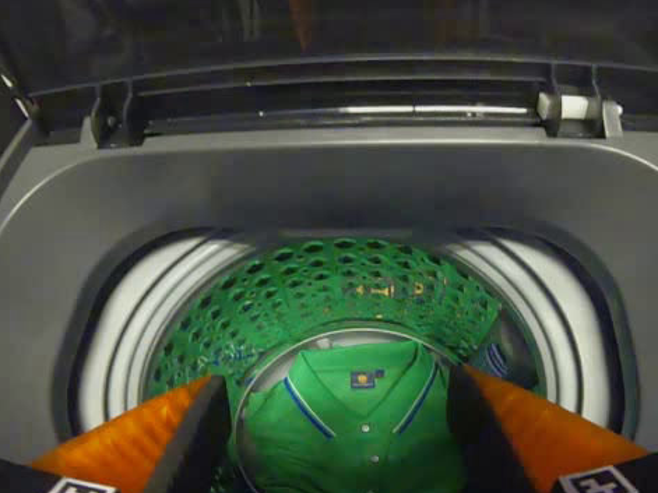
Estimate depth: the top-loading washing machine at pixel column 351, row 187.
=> Roughly 21.4 centimetres.
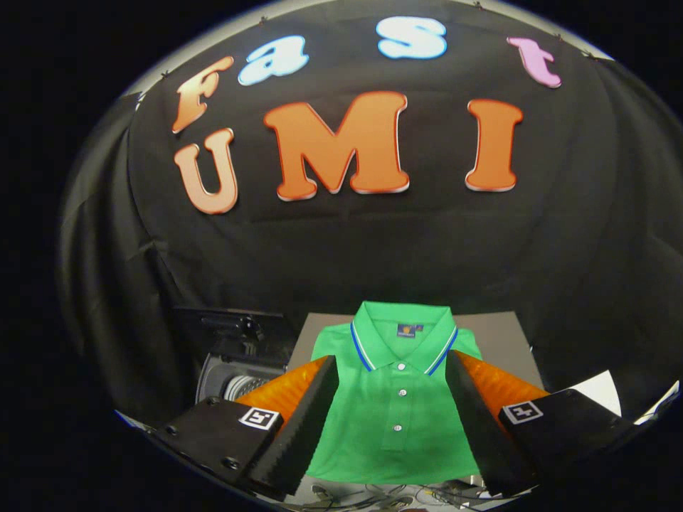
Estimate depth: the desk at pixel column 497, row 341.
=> Roughly 28.4 centimetres.
